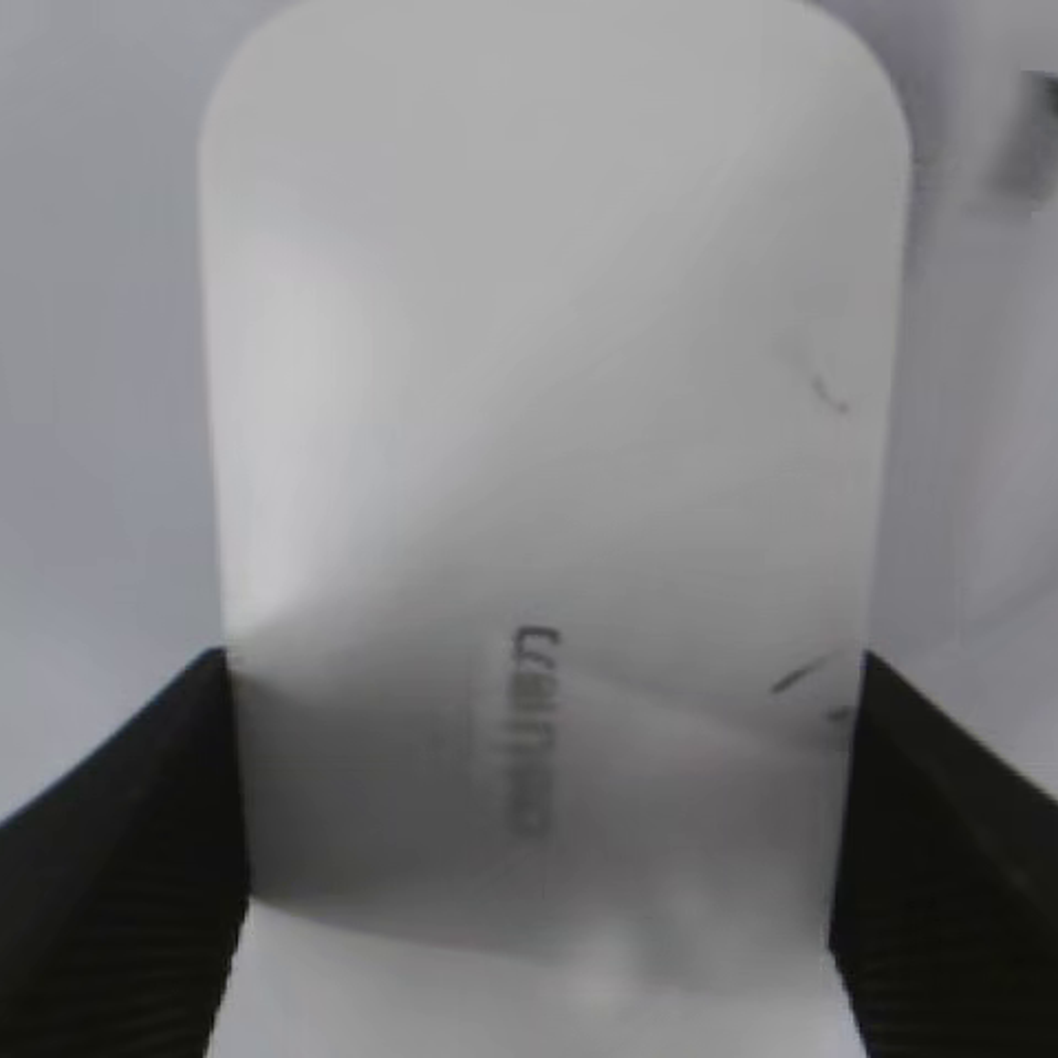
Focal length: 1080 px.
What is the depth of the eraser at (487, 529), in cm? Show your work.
True span ≈ 5.9 cm
Opposite edges: (221, 529), (876, 529)
Span in pixels = 876 − 221 = 655 px
Distance from the camera = focal length × true span ÷ span in pixels = 1080 × 5.9 ÷ 655 = 9.7 cm
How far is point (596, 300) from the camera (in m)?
0.090
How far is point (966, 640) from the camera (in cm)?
13.4
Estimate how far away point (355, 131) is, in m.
0.089
